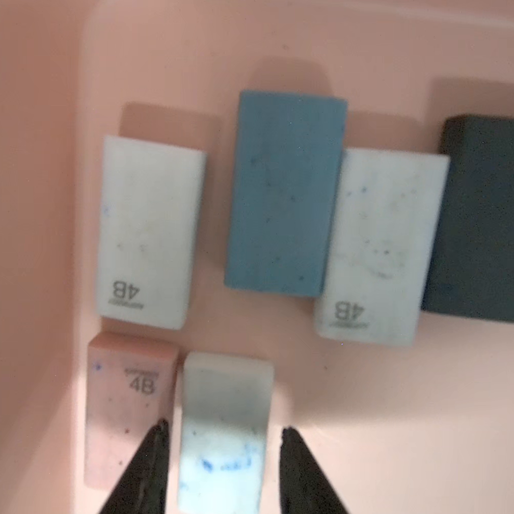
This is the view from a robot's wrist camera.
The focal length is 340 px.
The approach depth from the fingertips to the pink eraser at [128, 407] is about 0.6 centimeters.
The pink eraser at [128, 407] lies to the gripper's left.
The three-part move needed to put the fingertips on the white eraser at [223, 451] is 0.2 centimeters to the left, 0.4 centimeters down and 0.1 centimeters forward.
